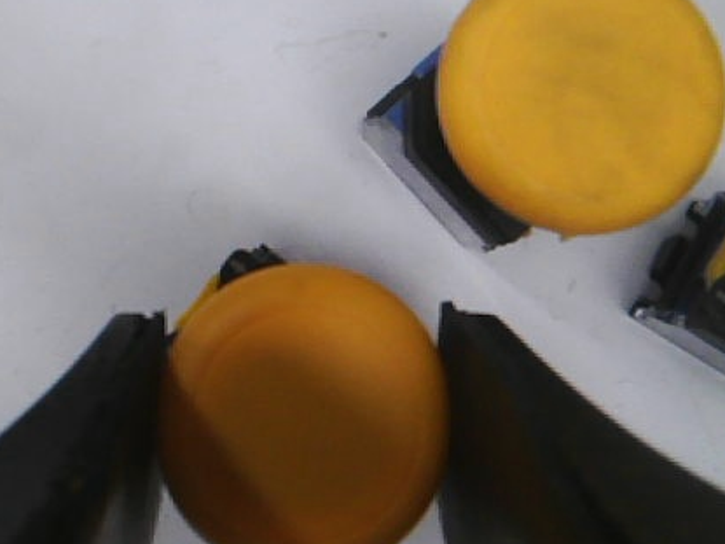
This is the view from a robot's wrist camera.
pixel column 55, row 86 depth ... 178 millimeters
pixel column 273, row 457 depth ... 109 millimeters
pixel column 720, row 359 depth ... 178 millimeters
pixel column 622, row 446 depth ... 90 millimeters
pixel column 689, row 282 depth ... 168 millimeters
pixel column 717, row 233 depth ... 166 millimeters
